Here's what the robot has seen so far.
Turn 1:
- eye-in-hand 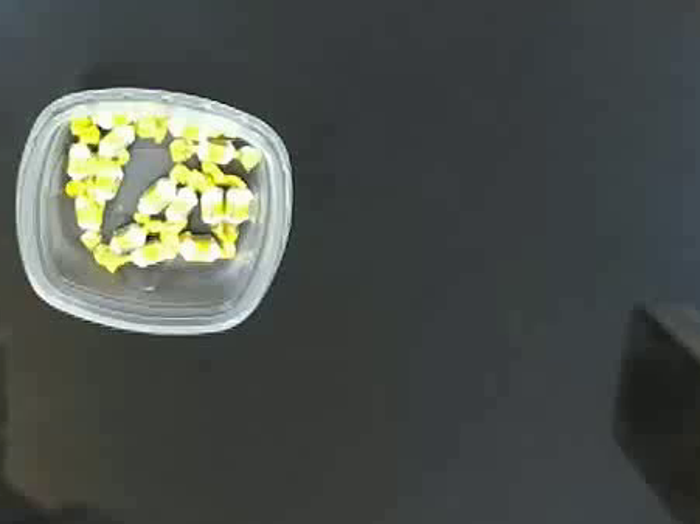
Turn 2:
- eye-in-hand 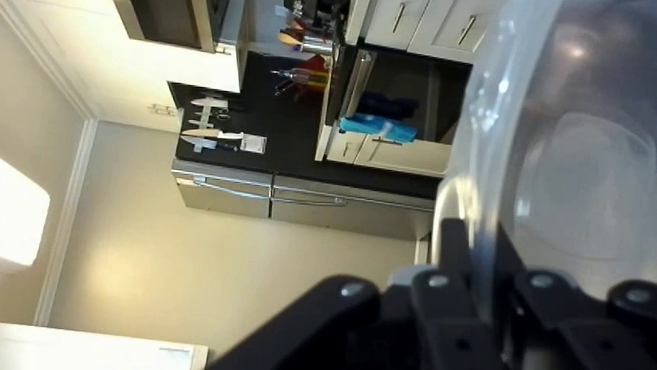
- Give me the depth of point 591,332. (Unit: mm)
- 98 mm
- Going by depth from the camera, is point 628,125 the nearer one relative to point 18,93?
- Yes
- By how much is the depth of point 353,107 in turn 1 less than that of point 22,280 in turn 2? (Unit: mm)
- 2820 mm
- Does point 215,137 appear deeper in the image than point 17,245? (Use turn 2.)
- Yes
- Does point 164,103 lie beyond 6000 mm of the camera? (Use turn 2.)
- No
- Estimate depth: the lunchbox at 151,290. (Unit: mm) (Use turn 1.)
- 793 mm
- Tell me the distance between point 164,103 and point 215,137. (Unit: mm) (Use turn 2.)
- 378 mm
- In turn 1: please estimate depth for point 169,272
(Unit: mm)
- 785 mm
